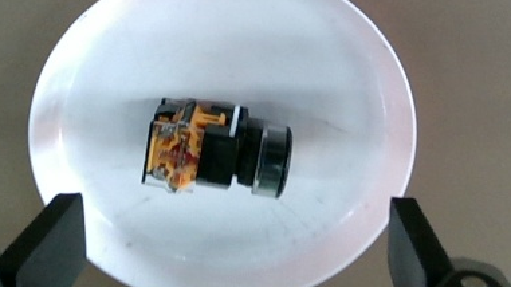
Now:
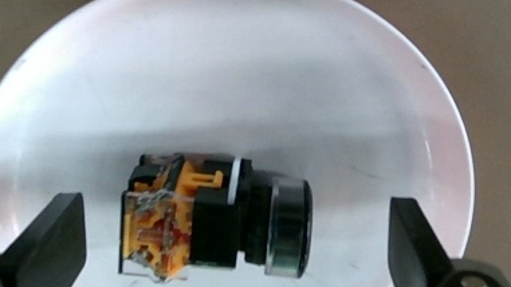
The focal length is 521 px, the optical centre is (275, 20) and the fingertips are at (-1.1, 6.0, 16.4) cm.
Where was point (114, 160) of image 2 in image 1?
[142, 99]
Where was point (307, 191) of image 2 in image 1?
[289, 135]
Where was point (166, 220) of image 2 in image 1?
[182, 145]
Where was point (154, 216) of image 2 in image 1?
[173, 141]
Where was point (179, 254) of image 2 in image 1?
[188, 172]
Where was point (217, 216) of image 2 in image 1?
[220, 145]
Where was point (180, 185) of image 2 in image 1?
[193, 121]
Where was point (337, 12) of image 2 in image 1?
[324, 1]
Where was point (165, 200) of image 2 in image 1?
[182, 129]
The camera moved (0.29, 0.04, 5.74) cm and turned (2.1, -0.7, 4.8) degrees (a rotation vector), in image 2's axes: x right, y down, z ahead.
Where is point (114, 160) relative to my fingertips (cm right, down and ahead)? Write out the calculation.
In image 1: (142, 99)
Lens distortion: small
Without the rotation = (142, 99) rotated by (-2.1, 0.7, -4.8) degrees = (156, 129)
Shift in x = 156 - 114 = 42 px
Pixels from centre = 156 - 275 = -119 px
Depth = (focal length · move right - pixels from centre · move ahead) / shift = (521 · 0.29 - (-119) · 5.74) / 42 = (151.09 - (-683.06)) / 42 = 834.15 / 42 = 19.9 cm
Right of the camera = (x - centre x) · depth / focal length = (114 - 275) · 19.9 / 521 = -6.1 cm
Down from the camera = (y - centre y) · depth / focal length = (160 - 20) · 19.9 / 521 = 5.3 cm
Offset = (right, down, depth) - fingertips = (-6.1, 5.3, 19.9) - (-1.1, 6.0, 16.4) = (-5.0, -0.7, 3.5) cm
Would closing now pinch that exact spot? no
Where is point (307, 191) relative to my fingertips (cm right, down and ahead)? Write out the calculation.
In image 1: (289, 135)
Lens distortion: small
Without the rotation = (289, 135) rotated by (-2.1, 0.7, -4.8) degrees = (306, 153)
Shift in y = 153 - 191 = -38 px
Pixels from centre = 153 - 20 = 133 px
Depth = (focal length · move down - pixels from centre · move ahead) / shift = (521 · 0.04 - 133 · 5.74) / (-38) = (20.84 - 763.42) / (-38) = -742.58 / (-38) = 19.5 cm
Right of the camera = (x - centre x) · depth / focal length = (307 - 275) · 19.5 / 521 = 1.2 cm
Down from the camera = (y - centre y) · depth / focal length = (191 - 20) · 19.5 / 521 = 6.4 cm
Offset = (right, down, depth) - fingertips = (1.2, 6.4, 19.5) - (-1.1, 6.0, 16.4) = (2.3, 0.4, 3.1) cm
Would closing now pinch that exact spot? no
